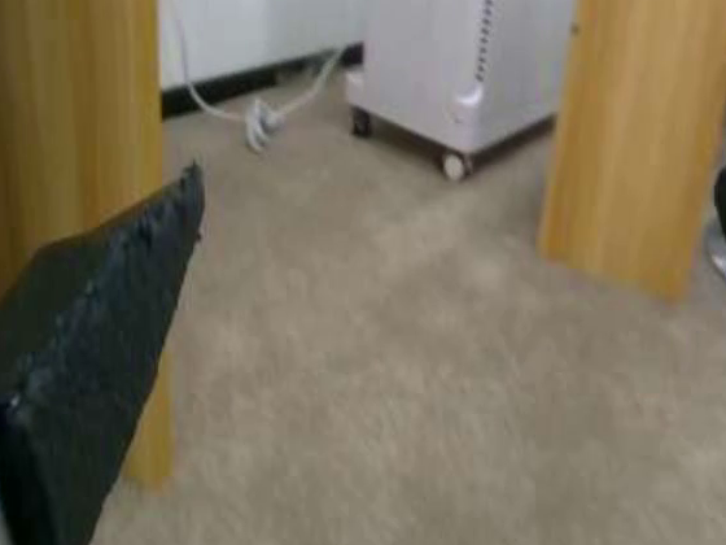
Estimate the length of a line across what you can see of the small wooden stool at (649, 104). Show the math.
Physical span ≈ 23.0 cm
Opposite edges: (564, 88), (722, 119)
Span in the image = sqrt((722 - 564)^2 + (119 - 88)^2) = 161 px
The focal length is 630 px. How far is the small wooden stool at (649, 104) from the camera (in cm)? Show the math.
Distance = focal length * physical span / span in the image = 630 * 23.0 / 161 = 90.0 cm
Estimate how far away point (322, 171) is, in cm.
121.6
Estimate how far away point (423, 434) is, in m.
0.691
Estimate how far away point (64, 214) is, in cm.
56.7
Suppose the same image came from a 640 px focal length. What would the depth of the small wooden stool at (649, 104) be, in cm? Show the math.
Distance = focal length * physical span / span in the image = 640 * 23.0 / 161 = 91.4 cm
